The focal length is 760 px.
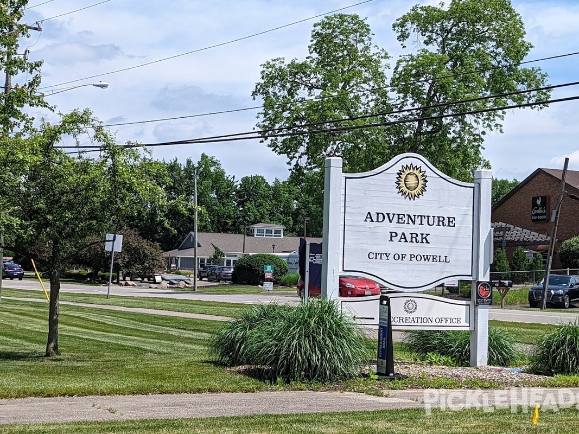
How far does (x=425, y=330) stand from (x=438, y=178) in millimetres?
2680

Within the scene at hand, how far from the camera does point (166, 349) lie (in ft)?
53.5

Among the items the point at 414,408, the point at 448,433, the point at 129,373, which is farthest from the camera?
the point at 129,373

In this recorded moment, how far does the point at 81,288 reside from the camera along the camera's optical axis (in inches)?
1851

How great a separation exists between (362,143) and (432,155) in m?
4.82

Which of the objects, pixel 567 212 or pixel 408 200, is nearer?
pixel 408 200

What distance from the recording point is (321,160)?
45087 mm

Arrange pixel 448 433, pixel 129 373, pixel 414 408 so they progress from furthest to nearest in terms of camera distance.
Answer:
1. pixel 129 373
2. pixel 414 408
3. pixel 448 433

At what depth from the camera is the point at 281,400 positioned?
31.3ft

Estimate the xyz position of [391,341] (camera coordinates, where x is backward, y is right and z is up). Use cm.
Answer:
(-1118, 150, -184)

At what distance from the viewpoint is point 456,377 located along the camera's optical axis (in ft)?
37.9

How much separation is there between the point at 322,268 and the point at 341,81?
3284 centimetres

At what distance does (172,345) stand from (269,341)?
6.47m

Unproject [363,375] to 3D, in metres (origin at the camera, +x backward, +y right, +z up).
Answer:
(-11.31, 1.10, -2.36)

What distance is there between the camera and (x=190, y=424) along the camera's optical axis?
7.84 m

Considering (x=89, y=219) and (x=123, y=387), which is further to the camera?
(x=89, y=219)

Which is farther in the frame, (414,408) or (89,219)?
(89,219)

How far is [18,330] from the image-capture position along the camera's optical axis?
20028 mm

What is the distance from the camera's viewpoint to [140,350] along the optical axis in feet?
52.7

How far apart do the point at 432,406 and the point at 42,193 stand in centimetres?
763

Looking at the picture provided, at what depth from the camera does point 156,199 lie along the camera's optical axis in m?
13.3

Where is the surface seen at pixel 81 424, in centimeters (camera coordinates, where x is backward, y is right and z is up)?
(-782, -215, -214)

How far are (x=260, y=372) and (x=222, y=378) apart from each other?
2.21ft
